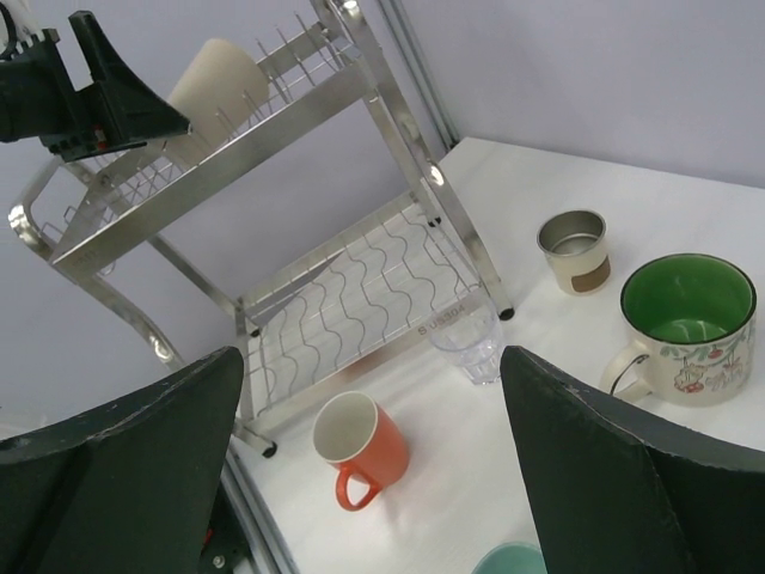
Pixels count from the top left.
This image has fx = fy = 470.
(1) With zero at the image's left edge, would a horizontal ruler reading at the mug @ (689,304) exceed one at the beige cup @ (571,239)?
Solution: yes
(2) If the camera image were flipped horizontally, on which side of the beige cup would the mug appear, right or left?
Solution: left
